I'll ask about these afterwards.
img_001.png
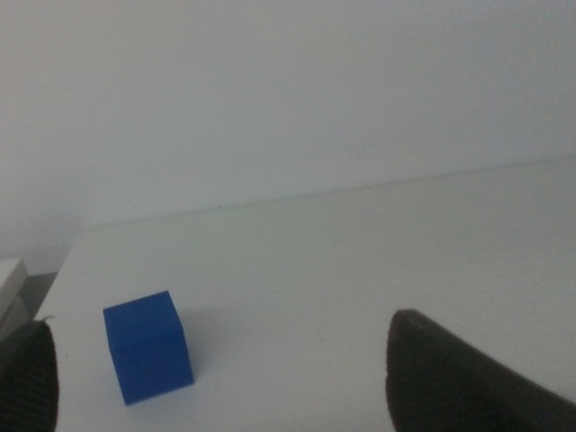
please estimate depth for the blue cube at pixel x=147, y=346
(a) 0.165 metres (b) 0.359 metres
b
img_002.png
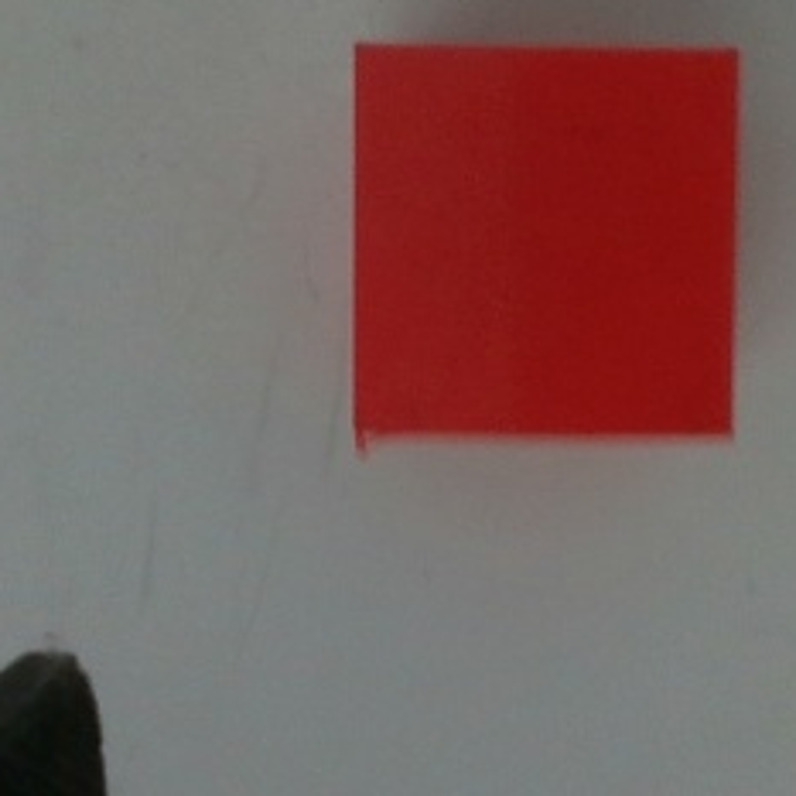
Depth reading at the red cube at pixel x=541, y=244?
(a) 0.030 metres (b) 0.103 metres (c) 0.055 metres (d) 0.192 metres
d
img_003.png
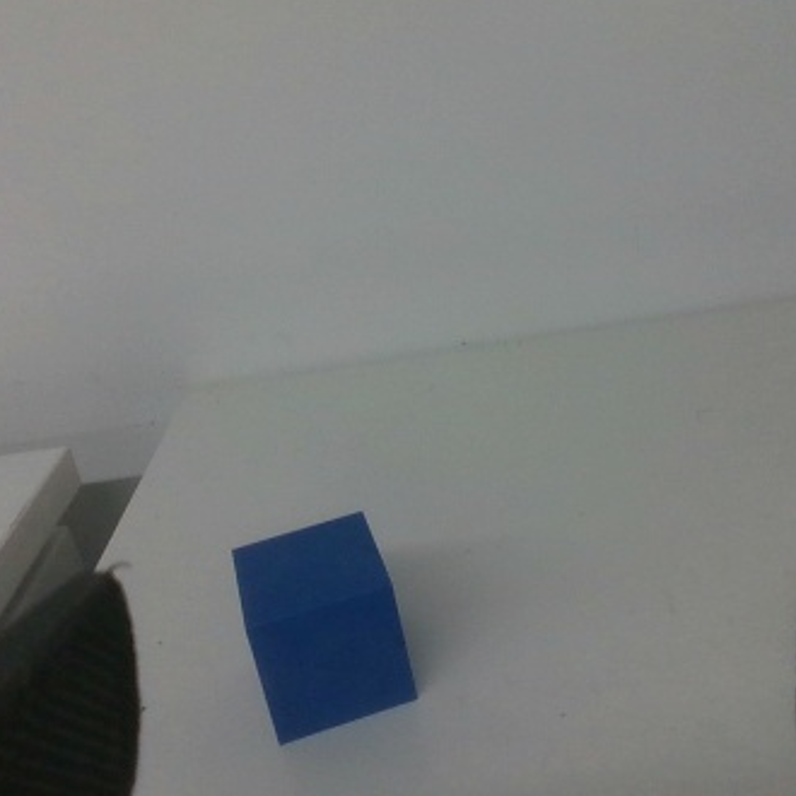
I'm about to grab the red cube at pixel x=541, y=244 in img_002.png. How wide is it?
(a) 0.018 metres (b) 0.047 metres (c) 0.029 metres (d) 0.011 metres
b
